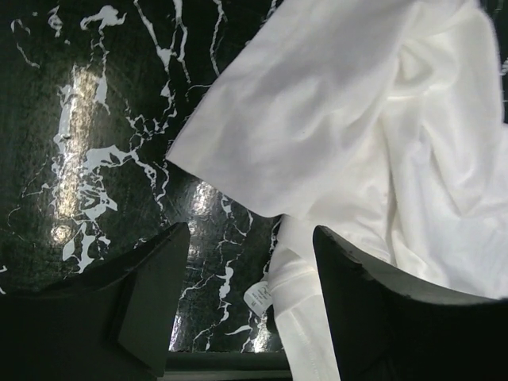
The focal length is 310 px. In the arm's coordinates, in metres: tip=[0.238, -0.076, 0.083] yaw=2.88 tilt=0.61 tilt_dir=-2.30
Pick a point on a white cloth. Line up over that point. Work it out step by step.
White cloth: at (352, 122)
Where the gripper would land: (220, 188)
Error right in the image: about 0.081 m
Error up in the image: about 0.046 m
Image right, in the arm's axes = (cos(yaw), sin(yaw)) = (cos(2.88), sin(2.88)) = (-0.966, 0.259)
Image up, in the arm's axes = (-sin(yaw), cos(yaw)) = (-0.259, -0.966)
Move = error right * image right + error up * image up = 0.081 * (-0.966, 0.259) + 0.046 * (-0.259, -0.966) = (-0.090, -0.023) m
Target = tip + move = (0.238, -0.076) + (-0.090, -0.023) = (0.148, -0.099) m
Distance to move = sqrt((-0.090)^2 + (-0.023)^2) = 0.093 m
Lined up already (within 0.02 m)? 0.093 >= 0.02, so no
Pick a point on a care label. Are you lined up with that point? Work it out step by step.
Care label: at (256, 297)
Where the gripper would land: (220, 188)
Error right in the image: about 0.029 m
Error up in the image: about -0.100 m
Image right, in the arm's axes = (cos(yaw), sin(yaw)) = (cos(2.88), sin(2.88)) = (-0.966, 0.259)
Image up, in the arm's axes = (-sin(yaw), cos(yaw)) = (-0.259, -0.966)
Move = error right * image right + error up * image up = 0.029 * (-0.966, 0.259) + (-0.100) * (-0.259, -0.966) = (-0.002, 0.104) m
Target = tip + move = (0.238, -0.076) + (-0.002, 0.104) = (0.236, 0.028) m
Distance to move = sqrt((-0.002)^2 + 0.104^2) = 0.104 m
Lined up (within 0.02 m)? 0.104 >= 0.02, so no
